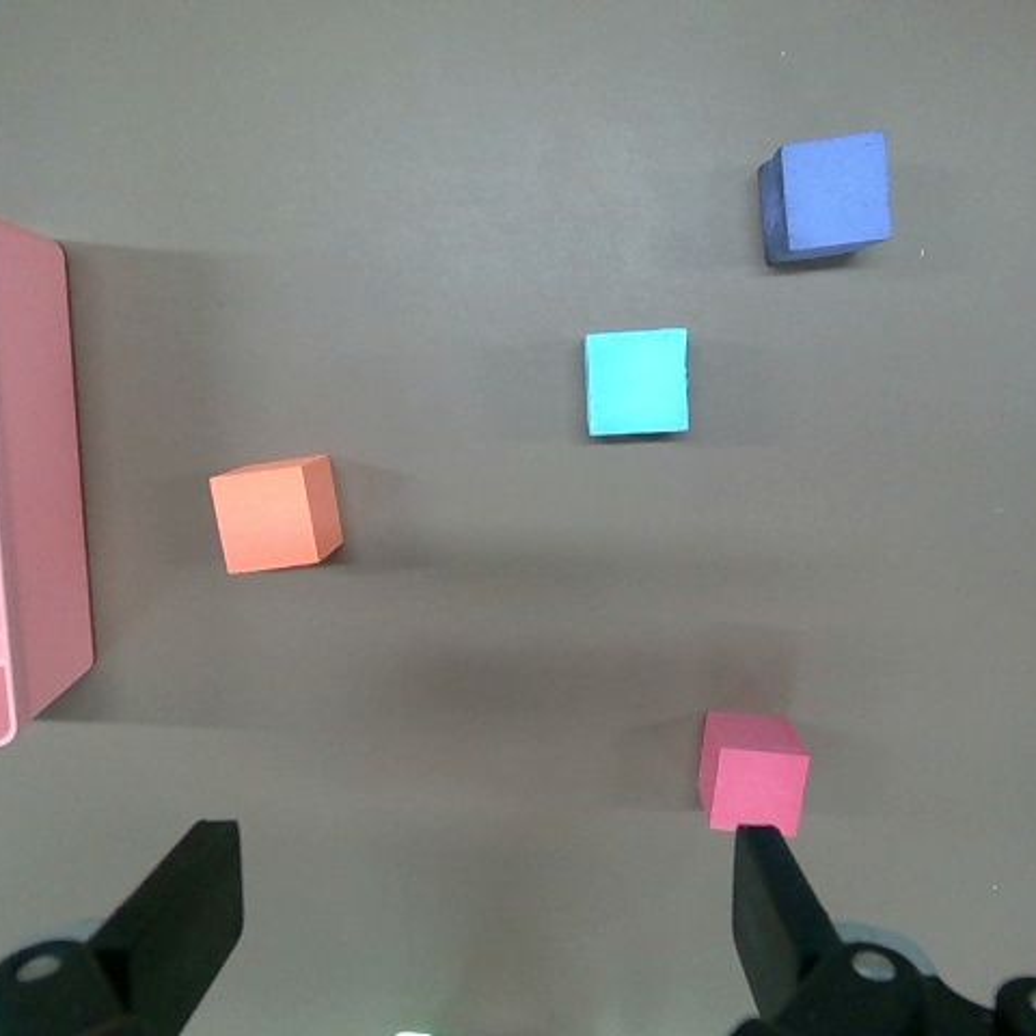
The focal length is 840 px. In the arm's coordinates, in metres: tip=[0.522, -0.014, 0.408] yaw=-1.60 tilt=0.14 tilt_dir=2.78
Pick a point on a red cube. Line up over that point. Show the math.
Red cube: pixel (756, 773)
Going straight down, the gripper lands at: (556, 484)
Offset right in the picture ≈ 0.128 m
Offset up in the picture ≈ -0.180 m
Picture right, in the arm's axes = (cos(yaw), sin(yaw)) = (cos(-1.60), sin(-1.60)) = (-0.029, -1.000)
Picture up, in the arm's axes = (-sin(yaw), cos(yaw)) = (1.000, -0.029)
Move = offset right × picture right + offset up × picture up = 0.128 × (-0.029, -1.000) + (-0.180) × (1.000, -0.029) = (-0.184, -0.123) m
Target = tip + move = (0.522, -0.014) + (-0.184, -0.123) = (0.338, -0.137) m
Length of the move = √((-0.184)² + (-0.123)²) = 0.221 m
Lined up already (within 0.02 m)? 0.221 ≥ 0.02, so no
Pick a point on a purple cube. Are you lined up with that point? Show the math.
Purple cube: pixel (829, 197)
Going straight down, the gripper lands at: (556, 484)
Offset right in the picture ≈ 0.160 m
Offset up in the picture ≈ 0.172 m
Picture right, in the arm's axes = (cos(yaw), sin(yaw)) = (cos(-1.60), sin(-1.60)) = (-0.029, -1.000)
Picture up, in the arm's axes = (-sin(yaw), cos(yaw)) = (1.000, -0.029)
Move = offset right × picture right + offset up × picture up = 0.160 × (-0.029, -1.000) + 0.172 × (1.000, -0.029) = (0.167, -0.165) m
Target = tip + move = (0.522, -0.014) + (0.167, -0.165) = (0.689, -0.179) m
Length of the move = √(0.167² + (-0.165)²) = 0.235 m
Lined up (within 0.02 m)? 0.235 ≥ 0.02, so no
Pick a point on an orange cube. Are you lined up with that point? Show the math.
Orange cube: pixel (273, 512)
Going straight down, the gripper lands at: (556, 484)
Offset right in the picture ≈ -0.174 m
Offset up in the picture ≈ -0.005 m
Picture right, in the arm's axes = (cos(yaw), sin(yaw)) = (cos(-1.60), sin(-1.60)) = (-0.029, -1.000)
Picture up, in the arm's axes = (-sin(yaw), cos(yaw)) = (1.000, -0.029)
Move = offset right × picture right + offset up × picture up = -0.174 × (-0.029, -1.000) + (-0.005) × (1.000, -0.029) = (0.000, 0.174) m
Target = tip + move = (0.522, -0.014) + (0.000, 0.174) = (0.522, 0.160) m
Length of the move = √(0.000² + 0.174²) = 0.174 m
Lined up (within 0.02 m)? 0.174 ≥ 0.02, so no
